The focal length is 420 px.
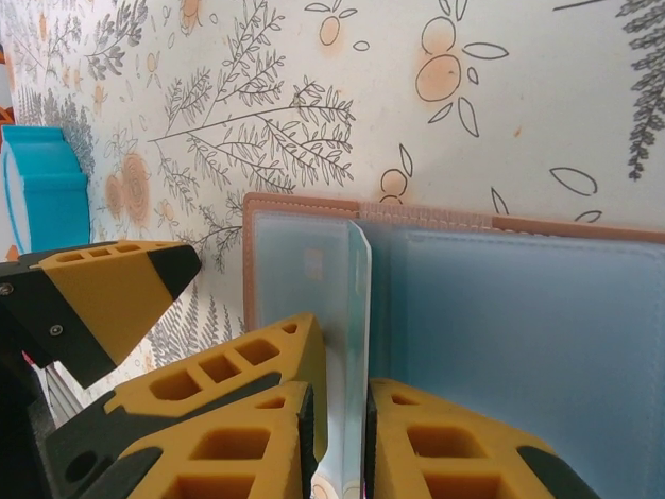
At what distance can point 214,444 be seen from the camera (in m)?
0.07

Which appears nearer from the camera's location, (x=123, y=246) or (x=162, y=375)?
(x=162, y=375)

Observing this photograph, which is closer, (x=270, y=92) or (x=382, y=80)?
(x=382, y=80)

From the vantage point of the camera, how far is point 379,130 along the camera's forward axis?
12.0 centimetres

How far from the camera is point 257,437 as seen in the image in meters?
0.07

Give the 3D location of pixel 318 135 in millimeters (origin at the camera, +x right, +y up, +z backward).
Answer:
(-5, 38, -138)

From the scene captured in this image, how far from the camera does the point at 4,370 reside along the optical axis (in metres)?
0.12

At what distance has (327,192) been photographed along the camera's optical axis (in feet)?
0.46

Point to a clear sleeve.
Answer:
(357, 313)

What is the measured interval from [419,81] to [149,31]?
172mm

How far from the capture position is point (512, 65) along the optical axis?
91 mm

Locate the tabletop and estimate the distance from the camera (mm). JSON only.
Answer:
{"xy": [548, 90], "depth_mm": 87}

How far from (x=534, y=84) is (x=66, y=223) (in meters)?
0.35

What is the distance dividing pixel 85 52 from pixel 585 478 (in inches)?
13.85

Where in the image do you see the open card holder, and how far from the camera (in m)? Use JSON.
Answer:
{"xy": [548, 324], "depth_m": 0.092}

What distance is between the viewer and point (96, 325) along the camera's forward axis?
18.4 cm

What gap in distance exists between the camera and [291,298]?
0.16m

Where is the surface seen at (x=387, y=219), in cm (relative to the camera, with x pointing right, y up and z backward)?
(1.6, 0.9, -12.1)

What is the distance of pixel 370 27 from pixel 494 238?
0.224ft

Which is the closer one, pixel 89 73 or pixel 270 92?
pixel 270 92
